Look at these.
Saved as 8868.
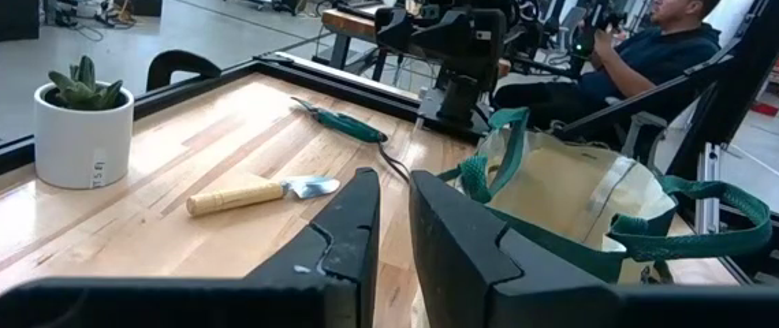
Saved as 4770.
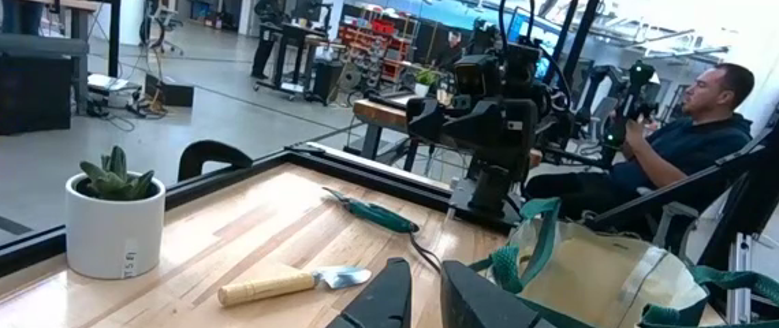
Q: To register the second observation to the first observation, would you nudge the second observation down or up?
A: Up.
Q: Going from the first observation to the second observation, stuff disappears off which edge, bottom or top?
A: Bottom.
